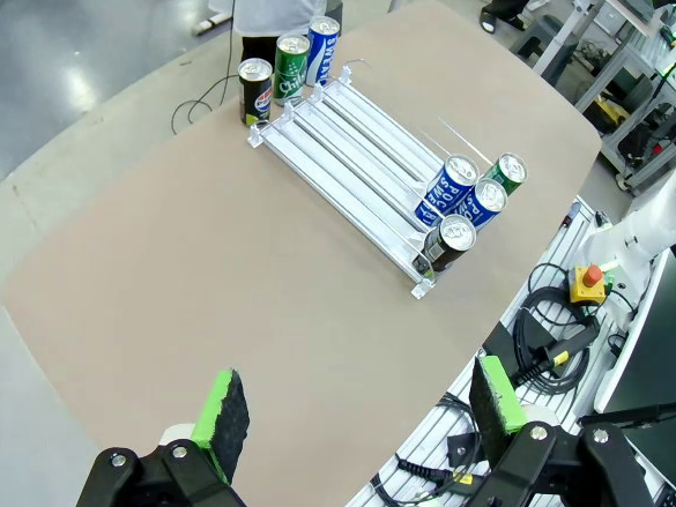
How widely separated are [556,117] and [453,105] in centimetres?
29.3

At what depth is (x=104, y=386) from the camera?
0.494 metres

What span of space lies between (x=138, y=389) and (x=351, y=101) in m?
0.604

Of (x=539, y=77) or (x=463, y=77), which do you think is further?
(x=539, y=77)

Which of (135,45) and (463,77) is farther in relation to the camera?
(135,45)

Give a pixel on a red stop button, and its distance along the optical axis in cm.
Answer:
(588,278), 78.1 cm

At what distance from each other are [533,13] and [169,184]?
3189 mm

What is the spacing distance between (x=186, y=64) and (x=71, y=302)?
5.556 ft

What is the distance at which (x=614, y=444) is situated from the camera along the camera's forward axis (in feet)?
0.273

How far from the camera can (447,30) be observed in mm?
909

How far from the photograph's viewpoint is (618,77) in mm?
2090

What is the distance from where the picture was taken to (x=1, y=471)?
1.013 meters

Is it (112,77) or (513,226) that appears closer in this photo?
(513,226)

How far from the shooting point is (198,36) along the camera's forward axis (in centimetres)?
192.2

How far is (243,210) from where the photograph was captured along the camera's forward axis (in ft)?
2.057

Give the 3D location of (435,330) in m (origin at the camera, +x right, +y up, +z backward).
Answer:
(0.147, -0.117, -0.615)

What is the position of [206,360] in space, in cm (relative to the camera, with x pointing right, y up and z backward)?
(-17.8, -14.6, -53.7)

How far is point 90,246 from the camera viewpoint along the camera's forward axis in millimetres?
559
